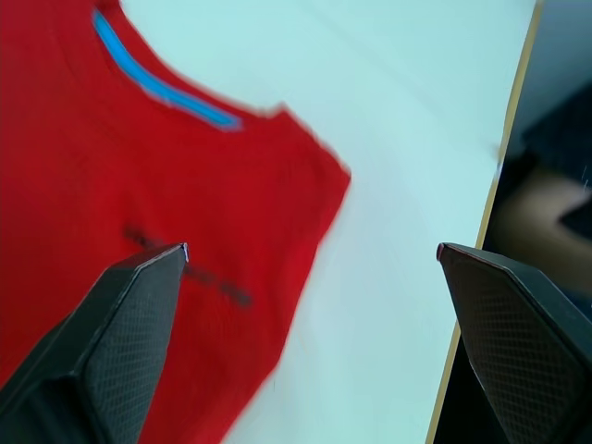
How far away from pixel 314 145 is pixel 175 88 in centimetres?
8.6

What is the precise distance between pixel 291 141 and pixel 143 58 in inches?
3.66

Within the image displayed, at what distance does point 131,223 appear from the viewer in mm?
163

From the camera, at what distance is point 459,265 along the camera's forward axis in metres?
0.093

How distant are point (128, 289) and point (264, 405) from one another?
0.111m

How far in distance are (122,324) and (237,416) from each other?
104 millimetres

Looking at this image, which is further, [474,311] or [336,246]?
[336,246]

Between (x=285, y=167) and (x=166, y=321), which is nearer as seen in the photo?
(x=166, y=321)

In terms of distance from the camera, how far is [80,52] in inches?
7.24

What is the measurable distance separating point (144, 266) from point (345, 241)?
14.6 centimetres

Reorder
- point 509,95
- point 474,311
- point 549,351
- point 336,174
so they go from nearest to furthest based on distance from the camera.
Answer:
1. point 549,351
2. point 474,311
3. point 336,174
4. point 509,95

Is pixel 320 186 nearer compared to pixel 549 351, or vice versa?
pixel 549 351

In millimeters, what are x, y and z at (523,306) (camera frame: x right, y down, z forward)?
(41, 16, 65)

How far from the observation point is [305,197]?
20.6cm

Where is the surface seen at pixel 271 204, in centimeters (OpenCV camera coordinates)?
(-1.4, -0.7, 19.5)

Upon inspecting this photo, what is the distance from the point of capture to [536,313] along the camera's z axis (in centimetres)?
6.2

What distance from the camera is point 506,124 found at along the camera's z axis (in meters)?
0.346

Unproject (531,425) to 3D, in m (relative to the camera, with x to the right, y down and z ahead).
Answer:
(0.043, 0.038, 0.065)

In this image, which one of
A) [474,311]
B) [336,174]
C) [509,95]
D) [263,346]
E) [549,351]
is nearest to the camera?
[549,351]

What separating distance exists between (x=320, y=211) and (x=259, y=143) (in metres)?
0.052

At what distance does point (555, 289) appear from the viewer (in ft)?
0.227

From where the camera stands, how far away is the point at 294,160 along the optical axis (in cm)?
21.2

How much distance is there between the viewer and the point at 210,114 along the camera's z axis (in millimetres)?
201
